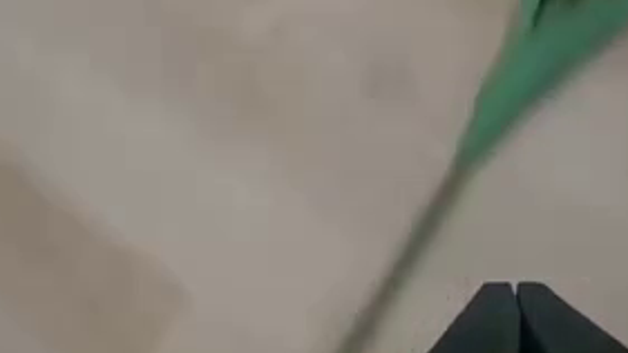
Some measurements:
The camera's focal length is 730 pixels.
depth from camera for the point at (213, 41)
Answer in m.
0.303 m
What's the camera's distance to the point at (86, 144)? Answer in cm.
31.1 cm
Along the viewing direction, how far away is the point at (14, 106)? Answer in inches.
13.1 in
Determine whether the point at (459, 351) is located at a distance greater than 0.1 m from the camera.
No
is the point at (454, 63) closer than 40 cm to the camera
Yes
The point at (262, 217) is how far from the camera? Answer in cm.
26.8 cm
